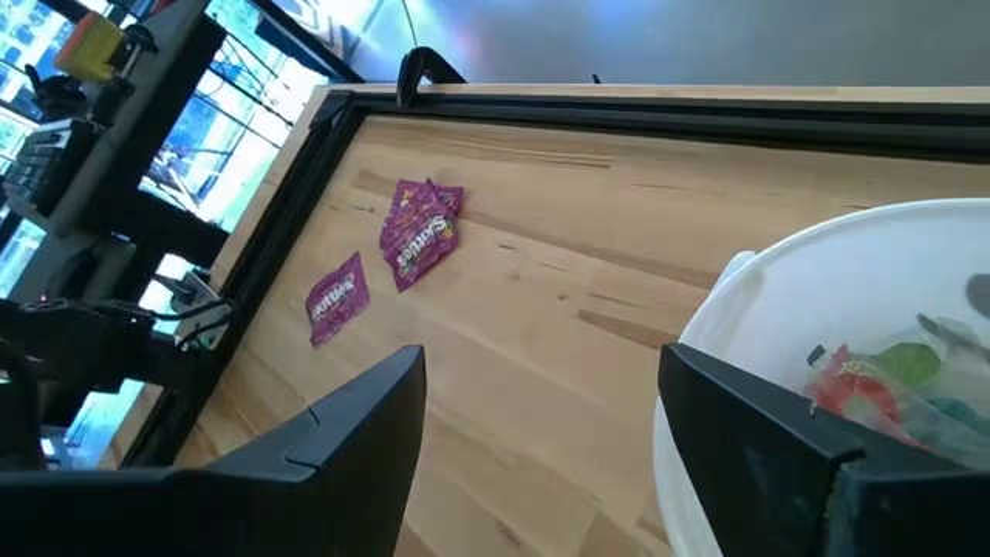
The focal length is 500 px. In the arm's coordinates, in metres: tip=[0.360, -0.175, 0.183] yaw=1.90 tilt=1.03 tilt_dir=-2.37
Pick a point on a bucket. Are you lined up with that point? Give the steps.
Bucket: pixel (837, 287)
Where the gripper would land if lowered vertically: (752, 476)
Offset right in the picture ≈ 0.058 m
Offset up in the picture ≈ 0.045 m
Picture right, in the arm's axes = (cos(yaw), sin(yaw)) = (cos(1.90), sin(1.90)) = (-0.323, 0.946)
Picture up, in the arm's axes = (-sin(yaw), cos(yaw)) = (-0.946, -0.323)
Move = offset right · picture right + offset up · picture up = 0.058 · (-0.323, 0.946) + 0.045 · (-0.946, -0.323) = (-0.061, 0.040) m
Goal = tip + move = (0.360, -0.175) + (-0.061, 0.040) = (0.299, -0.135) m
Distance to move = √((-0.061)² + 0.040²) = 0.073 m
Lined up (within 0.02 m)? 0.073 ≥ 0.02, so no
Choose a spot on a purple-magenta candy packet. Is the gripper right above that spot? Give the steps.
Purple-magenta candy packet: pixel (337, 296)
Where the gripper would land if lowered vertically: (752, 476)
Offset right in the picture ≈ -0.341 m
Offset up in the picture ≈ 0.196 m
Picture right, in the arm's axes = (cos(yaw), sin(yaw)) = (cos(1.90), sin(1.90)) = (-0.323, 0.946)
Picture up, in the arm's axes = (-sin(yaw), cos(yaw)) = (-0.946, -0.323)
Move = offset right · picture right + offset up · picture up = -0.341 · (-0.323, 0.946) + 0.196 · (-0.946, -0.323) = (-0.075, -0.386) m
Goal = tip + move = (0.360, -0.175) + (-0.075, -0.386) = (0.285, -0.561) m
Distance to move = √((-0.075)² + (-0.386)²) = 0.393 m
Lined up (within 0.02 m)? 0.393 ≥ 0.02, so no
